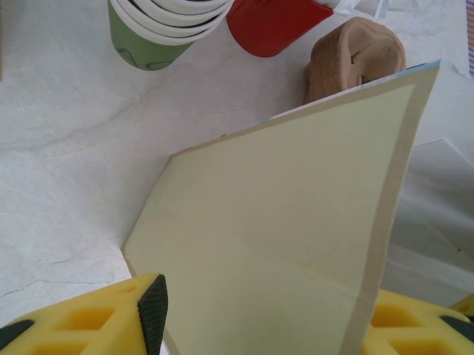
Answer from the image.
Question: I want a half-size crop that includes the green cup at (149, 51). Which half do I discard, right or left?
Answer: Right.

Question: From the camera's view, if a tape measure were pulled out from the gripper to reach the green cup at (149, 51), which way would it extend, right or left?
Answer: Left.

